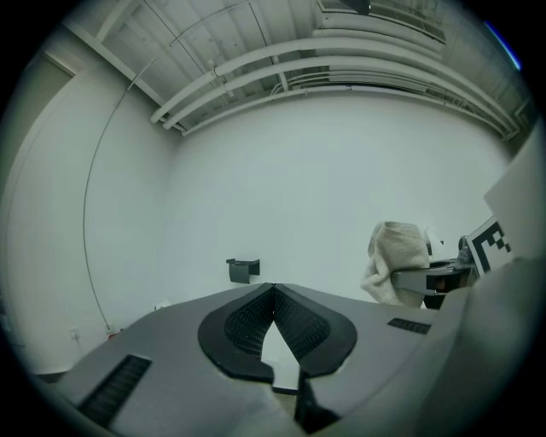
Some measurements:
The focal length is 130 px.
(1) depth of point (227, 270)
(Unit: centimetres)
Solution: Somewhere near 85.5 cm.
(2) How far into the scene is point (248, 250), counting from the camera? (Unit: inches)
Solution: The camera is 33.2 in from point (248, 250).
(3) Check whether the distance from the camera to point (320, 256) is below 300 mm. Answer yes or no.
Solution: no
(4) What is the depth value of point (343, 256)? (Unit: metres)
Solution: Maybe 0.683 m.
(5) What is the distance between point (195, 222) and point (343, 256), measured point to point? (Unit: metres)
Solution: roughly 1.157 m
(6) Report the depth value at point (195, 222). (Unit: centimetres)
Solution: It's about 102.9 cm away.
